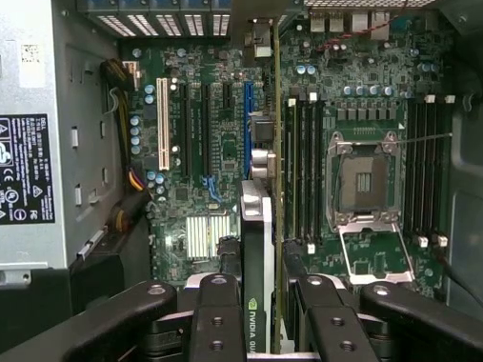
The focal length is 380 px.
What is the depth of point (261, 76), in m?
0.363
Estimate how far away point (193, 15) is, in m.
0.264
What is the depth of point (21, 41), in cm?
20.9
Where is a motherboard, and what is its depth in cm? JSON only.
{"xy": [364, 91], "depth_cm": 37.0}
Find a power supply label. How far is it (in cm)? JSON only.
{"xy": [4, 148], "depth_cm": 21.3}
